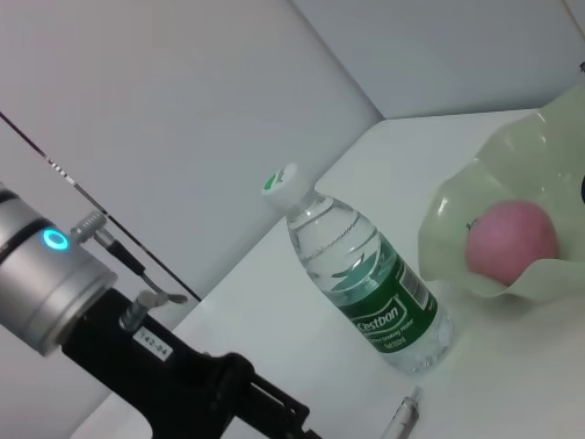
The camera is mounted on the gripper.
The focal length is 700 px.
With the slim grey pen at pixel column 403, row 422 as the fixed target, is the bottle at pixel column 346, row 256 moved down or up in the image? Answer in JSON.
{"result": "down"}

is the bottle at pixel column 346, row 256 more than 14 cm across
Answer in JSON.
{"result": false}

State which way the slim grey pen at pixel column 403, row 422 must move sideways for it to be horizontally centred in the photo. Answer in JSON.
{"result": "left"}

